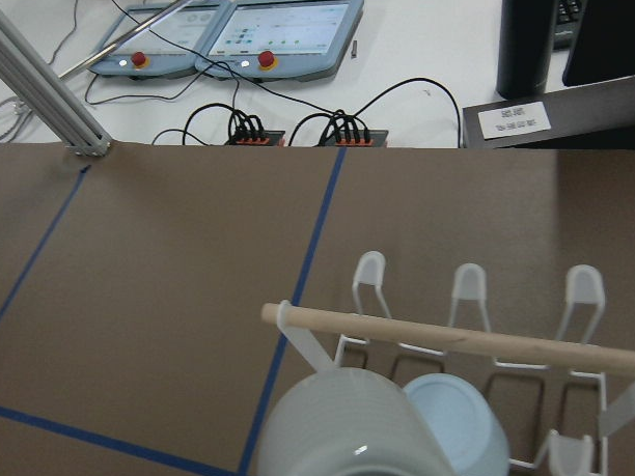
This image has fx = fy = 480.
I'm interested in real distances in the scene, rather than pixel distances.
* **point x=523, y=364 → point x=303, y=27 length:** 29 in
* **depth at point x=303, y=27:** 36 in
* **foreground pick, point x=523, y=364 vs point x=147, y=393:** point x=523, y=364
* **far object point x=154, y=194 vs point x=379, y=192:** point x=154, y=194
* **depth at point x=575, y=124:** 23 in
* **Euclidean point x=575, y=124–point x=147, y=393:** 23 in
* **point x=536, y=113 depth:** 24 in
